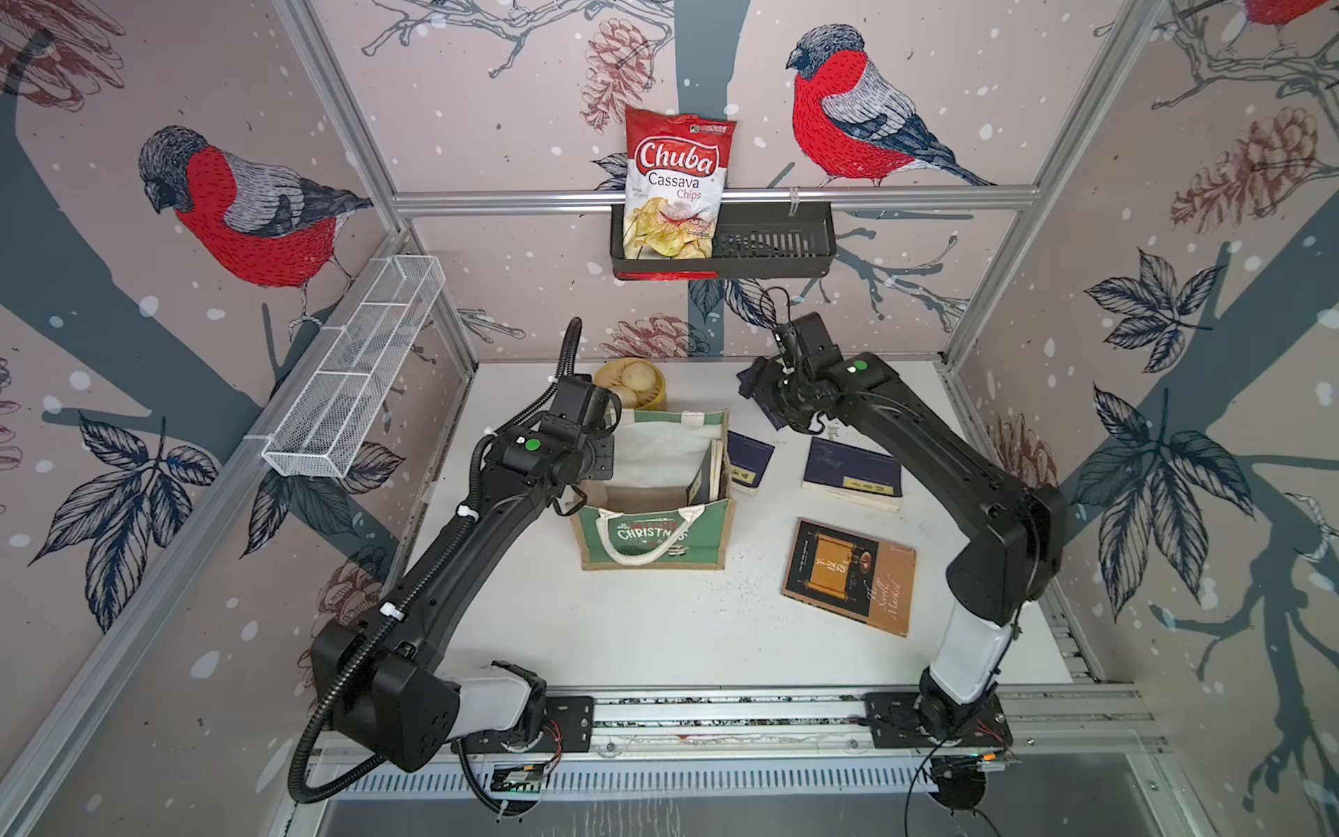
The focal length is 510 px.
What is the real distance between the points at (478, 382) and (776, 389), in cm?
79.5
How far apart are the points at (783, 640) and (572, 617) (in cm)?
35.5
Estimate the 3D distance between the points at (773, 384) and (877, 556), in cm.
38.7
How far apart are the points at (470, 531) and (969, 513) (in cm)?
46.9
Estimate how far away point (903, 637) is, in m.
0.824
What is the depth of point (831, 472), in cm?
102.0
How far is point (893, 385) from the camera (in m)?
0.583
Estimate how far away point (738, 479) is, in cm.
99.9
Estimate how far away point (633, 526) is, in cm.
82.2
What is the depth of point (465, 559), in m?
0.453
